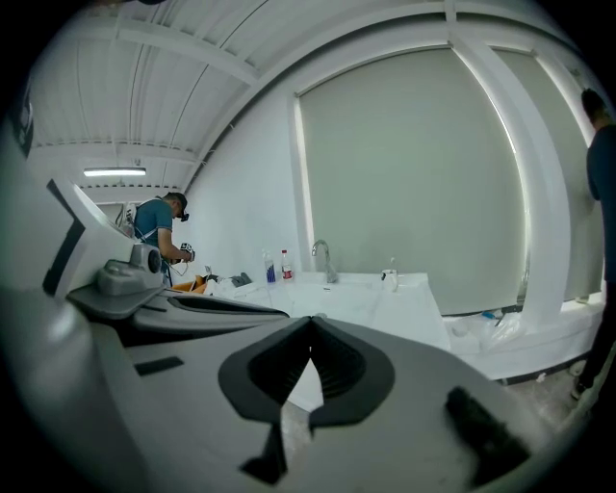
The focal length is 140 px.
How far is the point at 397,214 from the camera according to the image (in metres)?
0.799

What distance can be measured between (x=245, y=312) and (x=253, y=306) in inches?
0.43

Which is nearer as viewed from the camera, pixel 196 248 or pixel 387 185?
pixel 387 185

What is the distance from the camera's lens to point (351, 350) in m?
0.061

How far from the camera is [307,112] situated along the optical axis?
42.65 inches

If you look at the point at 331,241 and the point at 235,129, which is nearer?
the point at 331,241

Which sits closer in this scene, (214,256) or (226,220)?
(226,220)

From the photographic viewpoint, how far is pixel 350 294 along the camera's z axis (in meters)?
0.683

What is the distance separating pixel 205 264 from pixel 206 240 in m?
0.454

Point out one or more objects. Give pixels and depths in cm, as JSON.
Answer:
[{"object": "toothbrush", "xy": [392, 262], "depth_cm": 55.8}]

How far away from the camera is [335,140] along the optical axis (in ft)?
3.190

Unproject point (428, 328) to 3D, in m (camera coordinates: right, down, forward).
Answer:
(0.319, 0.224, 0.293)

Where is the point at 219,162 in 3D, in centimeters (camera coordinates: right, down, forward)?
(-135.9, -125.5, 181.6)

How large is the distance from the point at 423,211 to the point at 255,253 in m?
1.358

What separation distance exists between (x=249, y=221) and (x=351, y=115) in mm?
1292

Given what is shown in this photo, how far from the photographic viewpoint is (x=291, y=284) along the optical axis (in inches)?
35.53

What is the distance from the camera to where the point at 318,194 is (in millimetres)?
1089

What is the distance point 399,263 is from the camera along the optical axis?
2.665 feet
